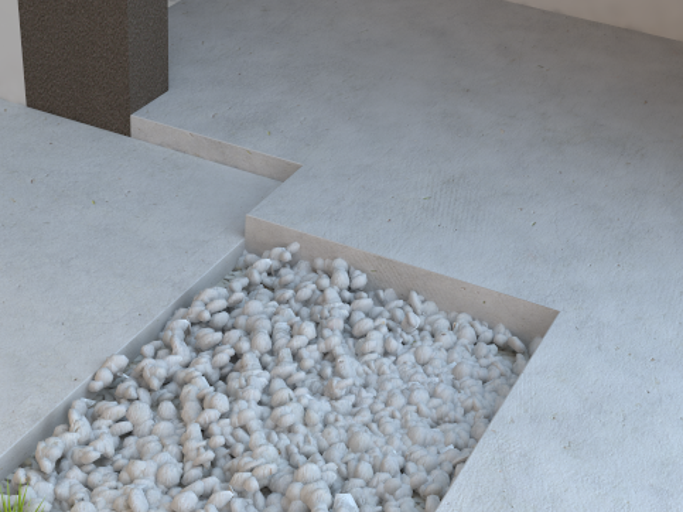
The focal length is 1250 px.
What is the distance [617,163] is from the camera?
119 inches

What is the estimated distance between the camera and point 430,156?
299 centimetres

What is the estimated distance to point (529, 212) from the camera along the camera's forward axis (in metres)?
2.79

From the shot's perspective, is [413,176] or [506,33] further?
[506,33]

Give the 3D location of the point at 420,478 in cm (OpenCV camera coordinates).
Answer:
(14, 38, 210)

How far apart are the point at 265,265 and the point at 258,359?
1.12 ft

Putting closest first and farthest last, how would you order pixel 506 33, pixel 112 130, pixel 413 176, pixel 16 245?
pixel 16 245
pixel 413 176
pixel 112 130
pixel 506 33

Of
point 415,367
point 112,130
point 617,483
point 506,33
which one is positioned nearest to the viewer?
point 617,483

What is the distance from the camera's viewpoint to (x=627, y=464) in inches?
81.4

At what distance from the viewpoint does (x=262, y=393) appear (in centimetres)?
229

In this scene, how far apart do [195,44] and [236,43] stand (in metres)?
0.11

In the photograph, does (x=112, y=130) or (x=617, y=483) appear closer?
(x=617, y=483)

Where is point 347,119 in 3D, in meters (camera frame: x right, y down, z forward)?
(0.01, -0.33, 3.13)

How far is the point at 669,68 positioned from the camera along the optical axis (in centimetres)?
356

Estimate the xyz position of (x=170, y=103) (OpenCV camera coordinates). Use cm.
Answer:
(-42, -37, 313)

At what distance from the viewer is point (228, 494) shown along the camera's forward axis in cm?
201

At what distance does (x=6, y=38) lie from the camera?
10.2ft

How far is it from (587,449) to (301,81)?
5.01ft

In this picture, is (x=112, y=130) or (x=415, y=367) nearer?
(x=415, y=367)

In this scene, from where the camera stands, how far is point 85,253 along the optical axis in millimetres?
2620

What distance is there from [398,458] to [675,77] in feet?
5.91

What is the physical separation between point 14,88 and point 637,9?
182cm

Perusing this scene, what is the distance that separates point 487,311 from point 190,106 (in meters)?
1.01
